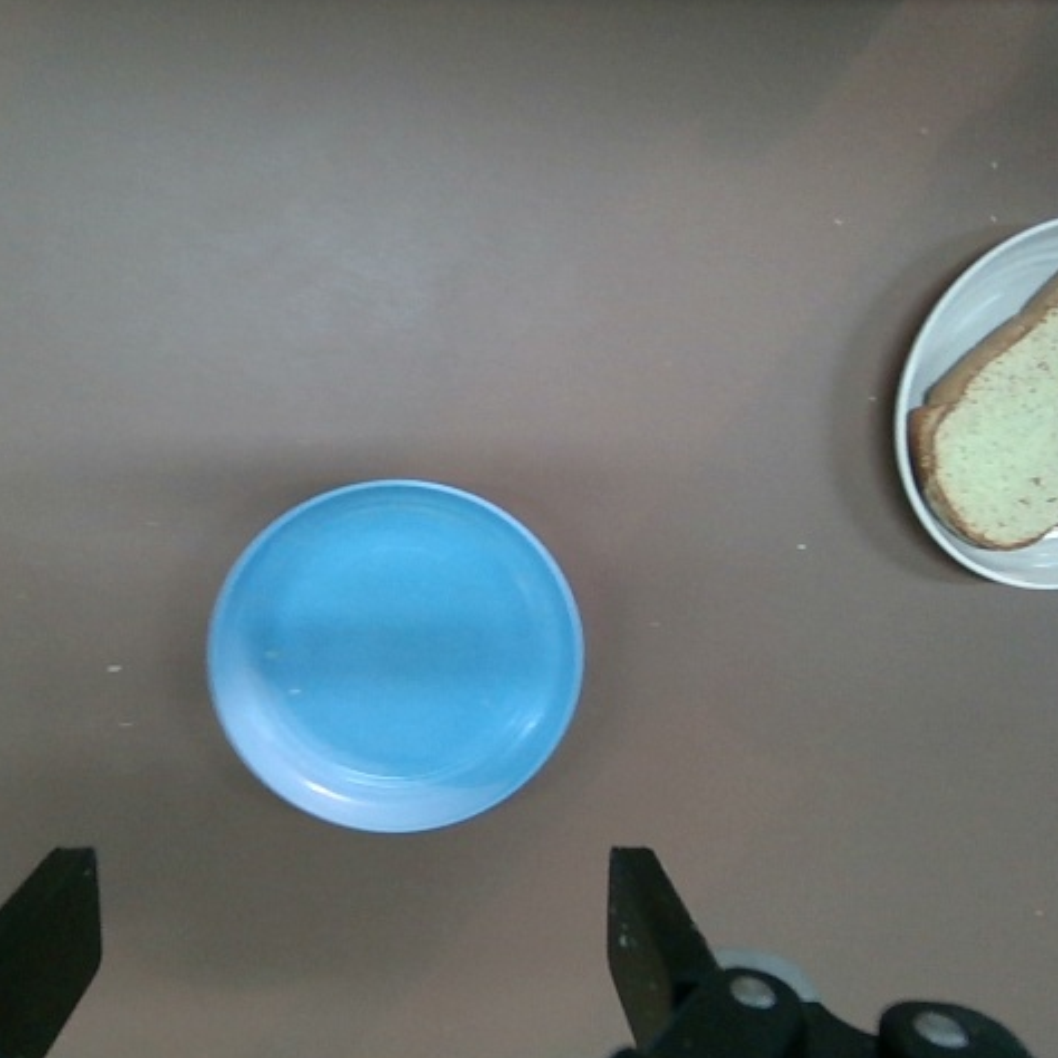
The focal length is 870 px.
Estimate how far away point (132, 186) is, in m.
0.429
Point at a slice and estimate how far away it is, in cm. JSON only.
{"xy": [1016, 427], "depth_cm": 45.3}
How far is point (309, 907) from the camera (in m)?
0.514
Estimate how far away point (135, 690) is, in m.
0.481
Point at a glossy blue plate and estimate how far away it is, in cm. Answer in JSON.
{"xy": [396, 650], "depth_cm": 47.8}
